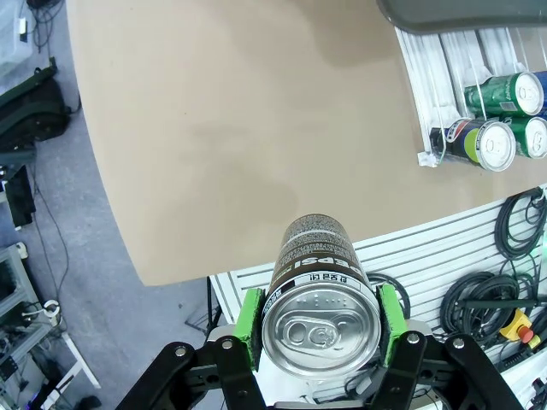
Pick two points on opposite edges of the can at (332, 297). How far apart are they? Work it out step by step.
Actual span ≈ 4.4 cm
Endpoints: (267, 297), (376, 297)
Span in pixels = 376 − 267 = 109 px
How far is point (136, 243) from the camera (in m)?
0.48
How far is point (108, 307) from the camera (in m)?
1.58
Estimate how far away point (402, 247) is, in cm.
61.0
